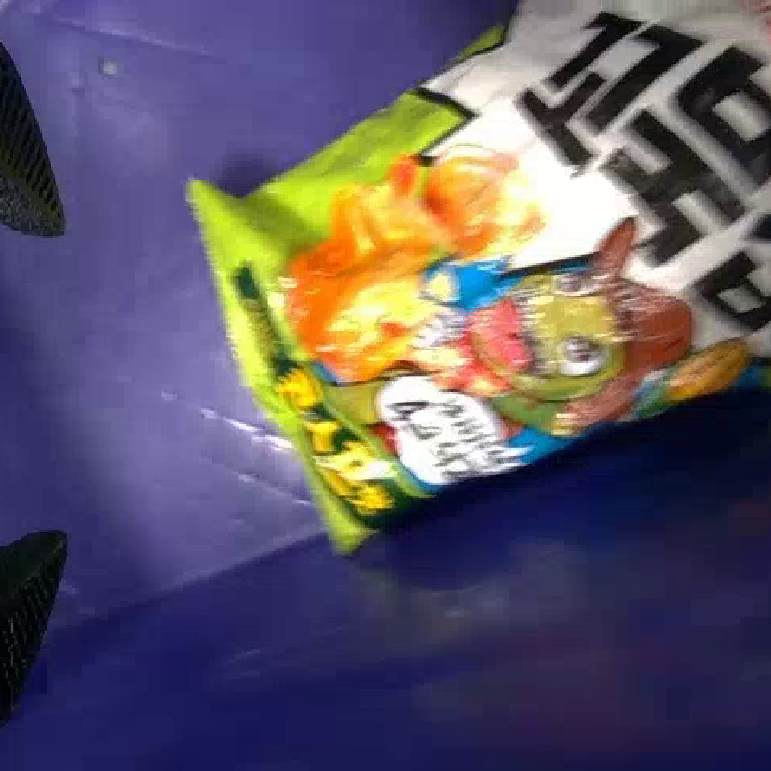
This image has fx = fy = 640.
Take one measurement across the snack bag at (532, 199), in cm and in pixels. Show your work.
True span ~ 15.0 cm
Edge pixels: (476, 44), (614, 423)
Apparent span = sqrt((614 - 476)**2 + (423 - 44)**2) = 403 px
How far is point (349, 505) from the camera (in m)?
0.28
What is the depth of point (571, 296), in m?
0.22
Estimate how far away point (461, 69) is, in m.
0.23
